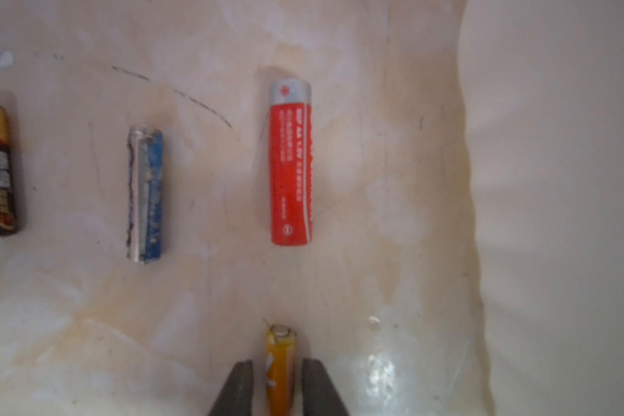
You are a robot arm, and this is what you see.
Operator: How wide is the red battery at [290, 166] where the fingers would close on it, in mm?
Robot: 13 mm
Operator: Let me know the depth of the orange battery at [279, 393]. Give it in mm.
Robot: 93 mm
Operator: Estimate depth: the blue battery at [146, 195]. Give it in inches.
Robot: 3.5 in
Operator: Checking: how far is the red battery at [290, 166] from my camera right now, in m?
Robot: 0.082 m
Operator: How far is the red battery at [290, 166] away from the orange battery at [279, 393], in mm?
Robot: 73 mm
